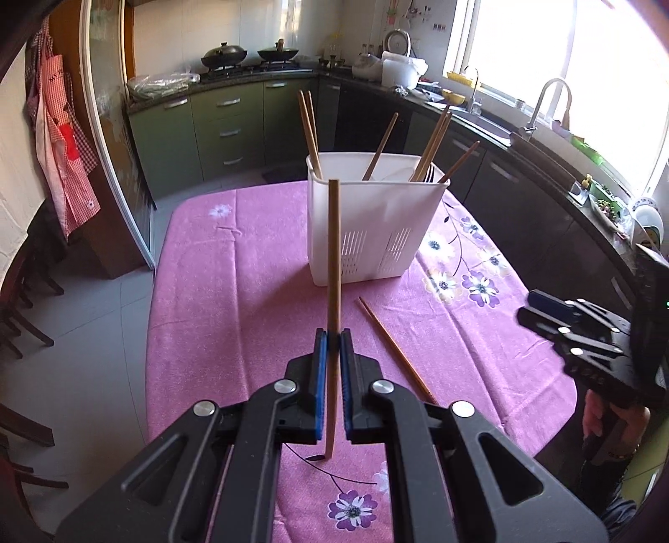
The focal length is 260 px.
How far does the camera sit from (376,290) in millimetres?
342

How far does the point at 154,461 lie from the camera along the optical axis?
0.134 feet

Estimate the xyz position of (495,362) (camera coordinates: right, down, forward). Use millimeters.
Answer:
(222, 120, 281)

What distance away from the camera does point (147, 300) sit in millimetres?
1071

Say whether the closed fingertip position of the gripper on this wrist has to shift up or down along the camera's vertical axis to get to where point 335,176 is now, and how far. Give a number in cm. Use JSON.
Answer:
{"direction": "up", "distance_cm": 14.2}

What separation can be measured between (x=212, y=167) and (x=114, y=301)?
1.101m

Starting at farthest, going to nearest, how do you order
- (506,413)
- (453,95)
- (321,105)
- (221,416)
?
(321,105) → (453,95) → (506,413) → (221,416)

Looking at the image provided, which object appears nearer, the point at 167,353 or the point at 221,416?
the point at 221,416

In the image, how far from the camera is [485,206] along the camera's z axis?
84.9 cm

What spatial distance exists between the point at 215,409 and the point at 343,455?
8.12 inches

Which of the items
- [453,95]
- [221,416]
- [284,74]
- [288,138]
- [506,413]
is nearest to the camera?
[221,416]

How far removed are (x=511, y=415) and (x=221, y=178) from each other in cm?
197.6

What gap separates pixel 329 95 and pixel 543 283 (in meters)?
1.598

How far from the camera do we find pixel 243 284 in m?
0.328

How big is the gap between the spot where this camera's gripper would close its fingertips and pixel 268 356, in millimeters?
166

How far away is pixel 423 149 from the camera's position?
1006 millimetres

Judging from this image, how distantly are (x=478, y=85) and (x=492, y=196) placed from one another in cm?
90.1

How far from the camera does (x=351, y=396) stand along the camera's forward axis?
0.076 m

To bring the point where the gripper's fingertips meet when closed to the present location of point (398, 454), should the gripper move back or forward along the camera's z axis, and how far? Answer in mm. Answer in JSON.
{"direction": "back", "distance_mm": 82}

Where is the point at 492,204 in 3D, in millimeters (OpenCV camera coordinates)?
(611, -266, 814)

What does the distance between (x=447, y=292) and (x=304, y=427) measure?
13.28 inches

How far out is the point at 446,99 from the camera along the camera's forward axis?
106.1 cm

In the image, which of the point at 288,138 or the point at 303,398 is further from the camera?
the point at 288,138

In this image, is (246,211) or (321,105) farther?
(321,105)

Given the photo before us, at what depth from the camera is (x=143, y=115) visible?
0.988 meters

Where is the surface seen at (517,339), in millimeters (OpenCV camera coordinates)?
(280, 98, 305)

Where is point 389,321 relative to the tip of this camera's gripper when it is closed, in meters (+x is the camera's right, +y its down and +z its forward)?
(0.073, 0.024, 0.182)
